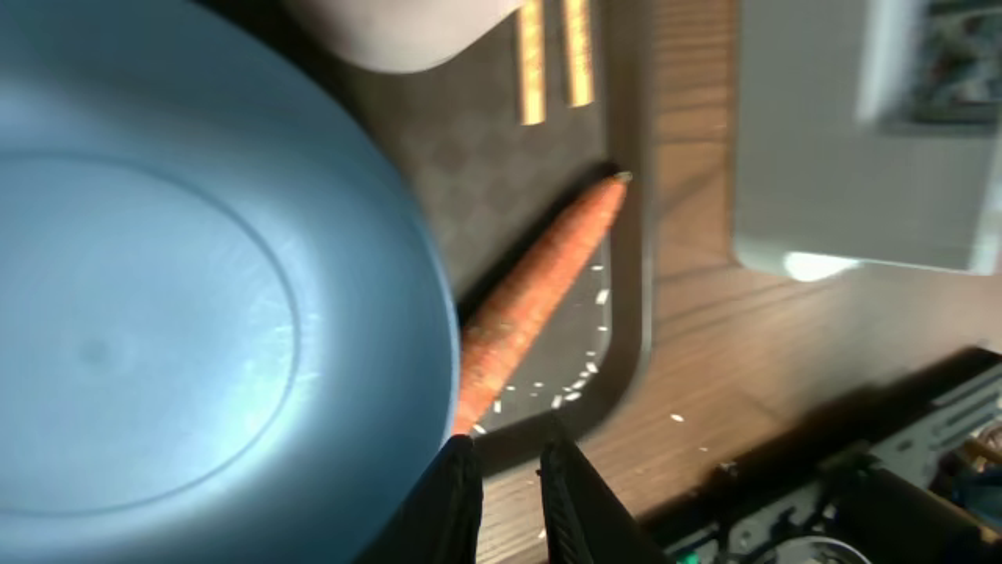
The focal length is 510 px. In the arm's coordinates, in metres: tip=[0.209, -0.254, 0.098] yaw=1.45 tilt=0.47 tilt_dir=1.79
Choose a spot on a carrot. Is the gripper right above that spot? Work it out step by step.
Carrot: at (503, 329)
Spot straight below the gripper: (397, 323)
Gap right in the picture ≈ 0.040 m
Gap up in the picture ≈ -0.011 m
Picture right, in the arm's axes = (cos(yaw), sin(yaw)) = (cos(1.45), sin(1.45)) = (0.121, 0.993)
Picture up, in the arm's axes = (-sin(yaw), cos(yaw)) = (-0.993, 0.121)
Move = gap right * picture right + gap up * picture up = 0.040 * (0.121, 0.993) + (-0.011) * (-0.993, 0.121) = (0.016, 0.038) m
New position = tip + move = (0.209, -0.254) + (0.016, 0.038) = (0.225, -0.216) m
Length of the move = sqrt(0.016^2 + 0.038^2) = 0.041 m
Lined up (within 0.02 m)? 0.041 >= 0.02, so no
